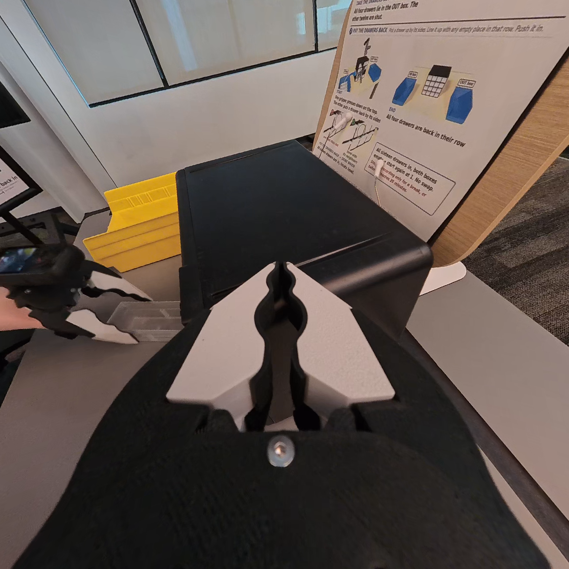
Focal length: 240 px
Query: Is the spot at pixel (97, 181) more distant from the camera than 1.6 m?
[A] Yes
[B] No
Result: A
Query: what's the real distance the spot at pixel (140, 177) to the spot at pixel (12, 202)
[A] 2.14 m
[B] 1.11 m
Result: A
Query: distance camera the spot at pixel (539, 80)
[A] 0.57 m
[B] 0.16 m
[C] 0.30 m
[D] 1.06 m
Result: B
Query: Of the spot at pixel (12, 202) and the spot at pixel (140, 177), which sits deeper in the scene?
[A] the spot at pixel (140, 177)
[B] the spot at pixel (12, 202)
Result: A
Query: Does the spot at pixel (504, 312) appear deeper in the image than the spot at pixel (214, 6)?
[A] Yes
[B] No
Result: B
